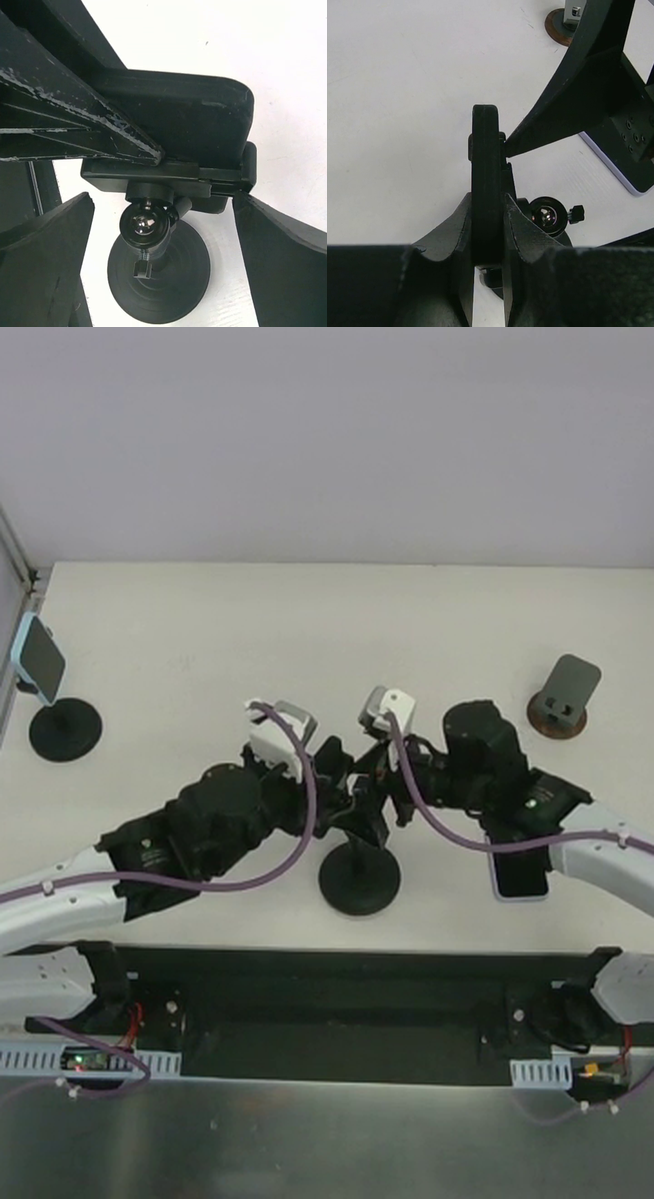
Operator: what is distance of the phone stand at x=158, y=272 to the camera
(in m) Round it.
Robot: 0.28
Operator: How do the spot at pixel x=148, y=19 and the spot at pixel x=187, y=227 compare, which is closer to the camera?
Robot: spot at pixel x=187, y=227
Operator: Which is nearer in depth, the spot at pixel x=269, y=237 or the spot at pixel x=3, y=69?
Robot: spot at pixel x=3, y=69
